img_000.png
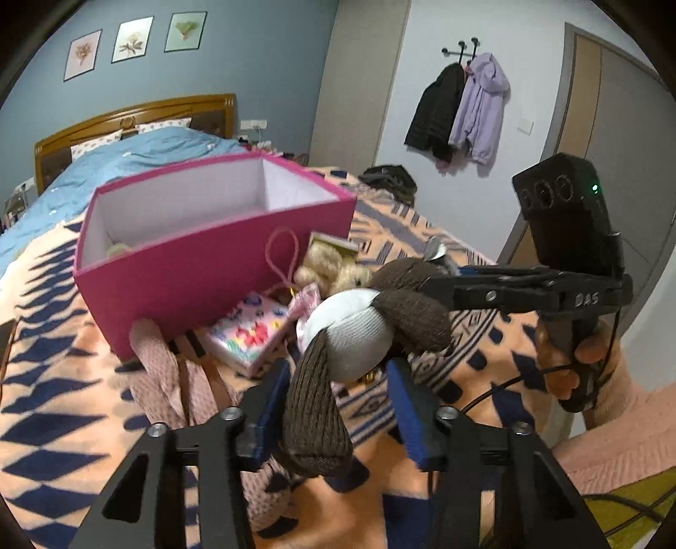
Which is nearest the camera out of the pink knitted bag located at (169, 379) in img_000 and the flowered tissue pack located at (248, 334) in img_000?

the pink knitted bag

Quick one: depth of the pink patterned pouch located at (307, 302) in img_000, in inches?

around 9.2 inches

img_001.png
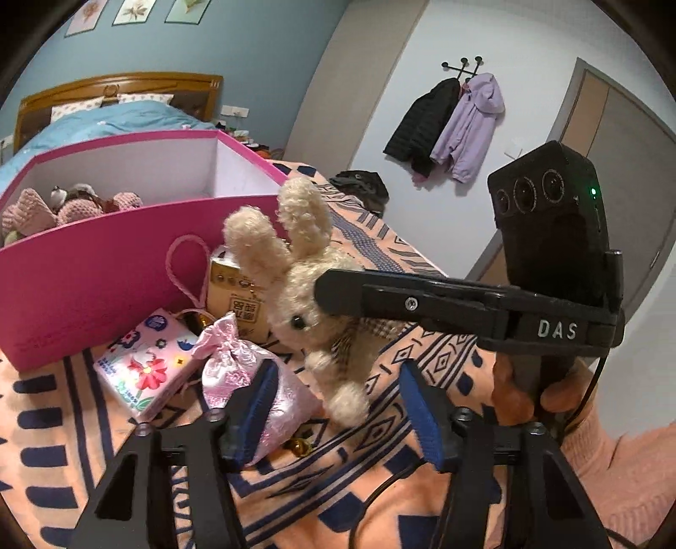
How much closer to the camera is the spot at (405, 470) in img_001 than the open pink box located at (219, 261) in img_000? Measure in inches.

1.7 inches

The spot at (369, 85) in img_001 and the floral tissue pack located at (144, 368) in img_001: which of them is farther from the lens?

the spot at (369, 85) in img_001

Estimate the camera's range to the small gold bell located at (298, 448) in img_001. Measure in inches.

around 6.0 inches

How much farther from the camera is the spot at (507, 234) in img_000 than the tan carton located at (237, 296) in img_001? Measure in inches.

42.3 inches

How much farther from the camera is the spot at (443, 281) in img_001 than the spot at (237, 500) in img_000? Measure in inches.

1.7 inches

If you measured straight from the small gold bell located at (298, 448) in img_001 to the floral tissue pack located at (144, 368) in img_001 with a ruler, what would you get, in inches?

around 4.5 inches

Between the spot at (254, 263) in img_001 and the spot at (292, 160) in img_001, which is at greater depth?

the spot at (292, 160) in img_001

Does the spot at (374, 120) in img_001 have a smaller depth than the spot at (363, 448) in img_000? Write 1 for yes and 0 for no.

0

